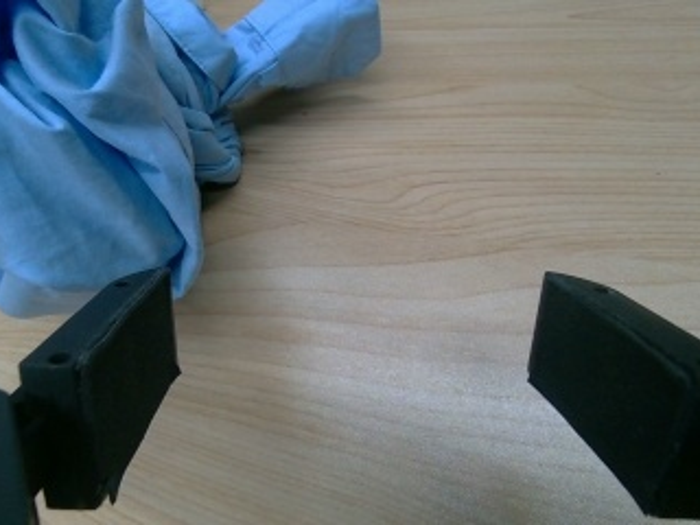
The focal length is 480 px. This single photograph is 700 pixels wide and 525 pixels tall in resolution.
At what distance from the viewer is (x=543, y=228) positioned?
175 mm

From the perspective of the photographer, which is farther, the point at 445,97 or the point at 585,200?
the point at 445,97

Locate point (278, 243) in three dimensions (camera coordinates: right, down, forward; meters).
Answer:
(-0.029, -0.007, 0.189)

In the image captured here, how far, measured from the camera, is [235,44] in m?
0.22

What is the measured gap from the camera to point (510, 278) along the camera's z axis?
164 millimetres

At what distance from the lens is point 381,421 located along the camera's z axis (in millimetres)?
140

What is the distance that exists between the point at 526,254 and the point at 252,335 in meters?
0.10

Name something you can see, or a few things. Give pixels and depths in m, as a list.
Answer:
- cloth [95, 143]: 0.102 m

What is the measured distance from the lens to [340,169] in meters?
0.21

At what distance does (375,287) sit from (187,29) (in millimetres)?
129

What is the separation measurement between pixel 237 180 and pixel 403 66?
0.360 feet

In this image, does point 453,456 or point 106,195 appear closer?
point 106,195

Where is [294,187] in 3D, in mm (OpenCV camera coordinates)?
(-25, -33, 209)

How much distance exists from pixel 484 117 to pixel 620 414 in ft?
0.55

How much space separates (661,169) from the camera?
7.24 inches

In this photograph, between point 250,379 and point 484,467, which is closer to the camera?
point 484,467

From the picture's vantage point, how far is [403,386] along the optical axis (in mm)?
146

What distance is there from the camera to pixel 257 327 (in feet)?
0.55
